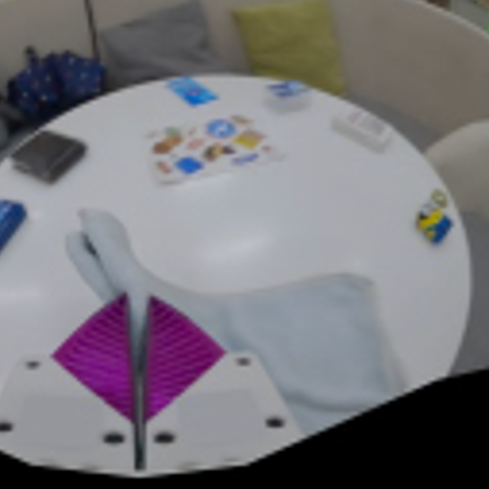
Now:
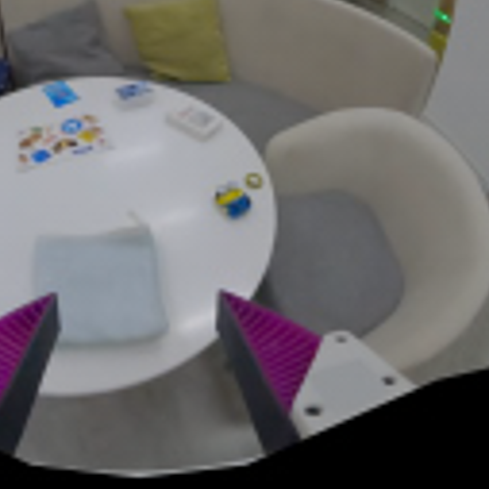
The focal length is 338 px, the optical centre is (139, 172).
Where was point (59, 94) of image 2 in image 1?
[190, 91]
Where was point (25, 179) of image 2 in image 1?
[170, 193]
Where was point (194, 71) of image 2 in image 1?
[310, 82]
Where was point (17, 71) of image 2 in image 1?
[111, 74]
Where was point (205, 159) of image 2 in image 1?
[389, 174]
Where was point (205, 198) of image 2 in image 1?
[405, 221]
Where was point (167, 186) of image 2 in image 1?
[362, 207]
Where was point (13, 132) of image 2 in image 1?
[140, 134]
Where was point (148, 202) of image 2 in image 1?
[347, 227]
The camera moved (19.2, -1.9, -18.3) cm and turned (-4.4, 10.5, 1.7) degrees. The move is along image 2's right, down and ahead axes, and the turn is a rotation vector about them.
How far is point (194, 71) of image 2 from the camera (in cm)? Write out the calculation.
Match in image 1: (310, 82)
Lens distortion: too large to triangulate
Depth ~ 141.6 cm
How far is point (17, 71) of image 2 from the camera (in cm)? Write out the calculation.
Match in image 1: (111, 74)
Lens distortion: too large to triangulate
Depth ~ 139.1 cm
